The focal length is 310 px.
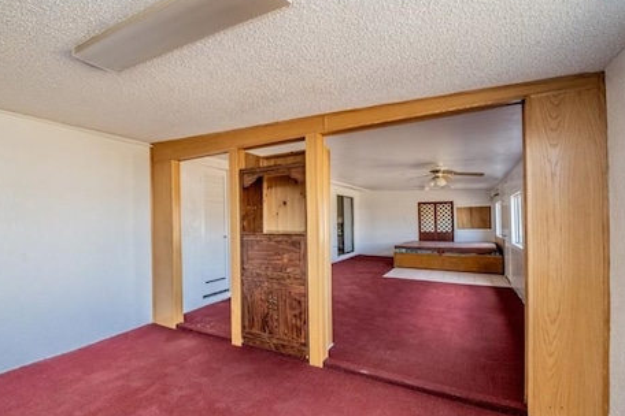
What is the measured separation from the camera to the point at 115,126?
9.52ft

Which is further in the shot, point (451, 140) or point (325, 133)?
point (451, 140)

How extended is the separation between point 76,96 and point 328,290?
263 centimetres

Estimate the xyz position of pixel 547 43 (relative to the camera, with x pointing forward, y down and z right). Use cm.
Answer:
(177, -84, 117)

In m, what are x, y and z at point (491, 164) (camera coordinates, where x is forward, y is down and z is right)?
(5.90, -0.74, 3.06)

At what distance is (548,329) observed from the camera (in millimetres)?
2153

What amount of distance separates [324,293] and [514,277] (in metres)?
4.48

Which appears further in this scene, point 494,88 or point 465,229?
point 465,229

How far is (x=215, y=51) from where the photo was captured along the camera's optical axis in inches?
64.7

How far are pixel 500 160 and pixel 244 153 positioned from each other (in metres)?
4.40

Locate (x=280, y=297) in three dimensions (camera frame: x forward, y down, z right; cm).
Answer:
(294, 88, -35)

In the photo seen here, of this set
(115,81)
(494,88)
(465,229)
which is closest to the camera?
(115,81)

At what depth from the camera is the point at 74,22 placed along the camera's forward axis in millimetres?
1329

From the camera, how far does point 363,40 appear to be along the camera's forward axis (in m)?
1.65

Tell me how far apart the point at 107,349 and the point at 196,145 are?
2318 millimetres

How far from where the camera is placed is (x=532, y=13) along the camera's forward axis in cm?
151

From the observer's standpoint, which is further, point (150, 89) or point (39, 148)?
point (39, 148)

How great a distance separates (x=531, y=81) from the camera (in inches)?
87.9

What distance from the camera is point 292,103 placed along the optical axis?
2487 millimetres

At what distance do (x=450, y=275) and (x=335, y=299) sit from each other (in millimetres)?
3371

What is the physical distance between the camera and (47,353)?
256cm

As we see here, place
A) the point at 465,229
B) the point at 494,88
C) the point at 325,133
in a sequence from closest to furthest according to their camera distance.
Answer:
the point at 494,88, the point at 325,133, the point at 465,229

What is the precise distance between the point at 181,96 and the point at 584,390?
3.28 metres
